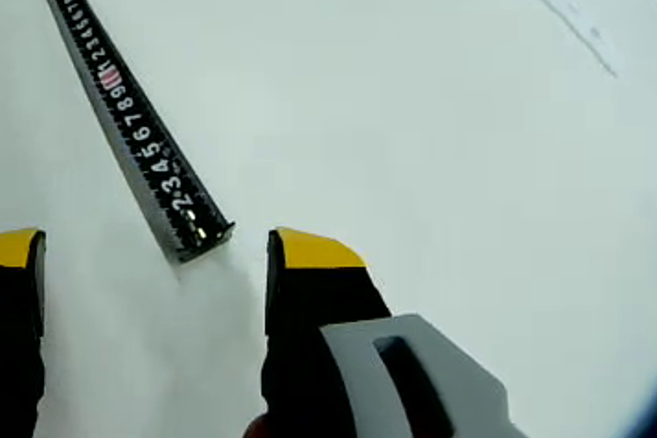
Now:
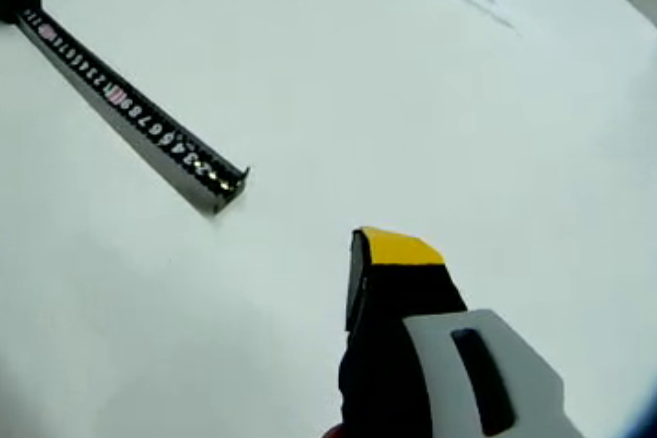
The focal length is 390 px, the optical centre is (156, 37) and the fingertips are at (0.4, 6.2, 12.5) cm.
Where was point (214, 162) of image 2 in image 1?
[198, 198]
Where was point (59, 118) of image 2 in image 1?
[48, 93]
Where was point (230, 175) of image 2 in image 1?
[213, 222]
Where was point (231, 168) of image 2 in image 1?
[216, 213]
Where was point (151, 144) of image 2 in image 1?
[129, 153]
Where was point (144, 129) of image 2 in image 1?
[128, 131]
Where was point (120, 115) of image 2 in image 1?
[106, 104]
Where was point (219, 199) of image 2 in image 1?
[188, 250]
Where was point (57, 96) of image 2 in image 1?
[54, 66]
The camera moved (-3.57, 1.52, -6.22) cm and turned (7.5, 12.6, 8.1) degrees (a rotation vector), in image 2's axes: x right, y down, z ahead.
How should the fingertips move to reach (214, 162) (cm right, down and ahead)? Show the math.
Same point in image 1: (198, 198)
Lens distortion: small
With the camera's turn undone = (198, 198) rotated by (-7.5, -12.6, -8.1) degrees = (139, 258)
Disparity in y = 258 - 162 = 96 px
Pixels from centre = 258 - 37 = 221 px
Depth = (focal length * move down - pixels from centre * move ahead) / disparity = (390 * 1.52 - 221 * (-6.22)) / 96 = (592.8 - (-1374.62)) / 96 = 1967.42 / 96 = 20.5 cm
Right of the camera: about 3.1 cm
Down from the camera: about 6.8 cm
Offset = (right, down, depth) - fingertips = (3.1, 6.8, 20.5) - (0.4, 6.2, 12.5) = (2.7, 0.6, 8.0) cm
Between the fingers? no
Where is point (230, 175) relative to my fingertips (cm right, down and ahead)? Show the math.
Same point in image 1: (213, 222)
Lens distortion: large, but it has little effect on this depth
With the camera's turn undone = (213, 222) rotated by (-7.5, -12.6, -8.1) degrees = (159, 281)
Disparity in y = 281 - 175 = 106 px
Pixels from centre = 281 - 37 = 244 px
Depth = (focal length * move down - pixels from centre * move ahead) / disparity = (390 * 1.52 - 244 * (-6.22)) / 106 = (592.8 - (-1517.68)) / 106 = 2110.48 / 106 = 19.9 cm
Right of the camera: about 4.0 cm
Down from the camera: about 7.4 cm
Offset = (right, down, depth) - fingertips = (4.0, 7.4, 19.9) - (0.4, 6.2, 12.5) = (3.6, 1.2, 7.4) cm
Between the fingers? no
